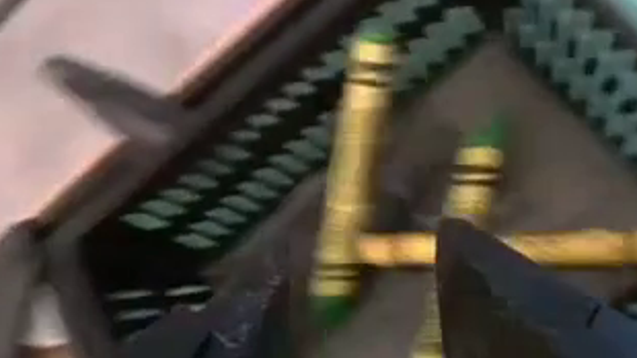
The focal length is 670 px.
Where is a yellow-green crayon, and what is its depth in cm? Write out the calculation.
Location: (364, 105)
Endpoints: (326, 326), (376, 36)
Size in pixels = sqrt((376 - 326)^2 + (326 - 36)^2) = 294 px
Actual size: about 9.0 cm
Depth = focal length * actual size / size in pixels = 670 * 9.0 / 294 = 20.5 cm
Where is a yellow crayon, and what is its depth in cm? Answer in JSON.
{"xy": [584, 249], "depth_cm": 17.3}
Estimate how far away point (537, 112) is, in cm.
19.5
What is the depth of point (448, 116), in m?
0.207
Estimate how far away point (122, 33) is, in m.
1.444
